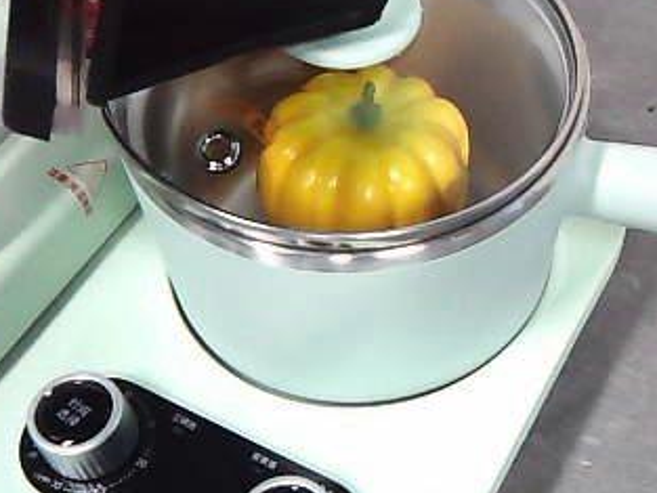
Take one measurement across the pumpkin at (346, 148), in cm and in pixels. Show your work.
Actual size ≈ 7.8 cm
Edge pixels: (261, 148), (471, 148)
Apparent size = 471 − 261 = 210 px
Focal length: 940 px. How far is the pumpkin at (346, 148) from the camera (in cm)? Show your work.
Depth = focal length × actual size ÷ apparent size = 940 × 7.8 ÷ 210 = 34.9 cm
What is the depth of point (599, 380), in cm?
40.8
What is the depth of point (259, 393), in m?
0.349
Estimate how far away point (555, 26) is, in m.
0.309
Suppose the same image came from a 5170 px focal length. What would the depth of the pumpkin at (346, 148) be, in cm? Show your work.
Depth = focal length × actual size ÷ apparent size = 5170 × 7.8 ÷ 210 = 192.0 cm
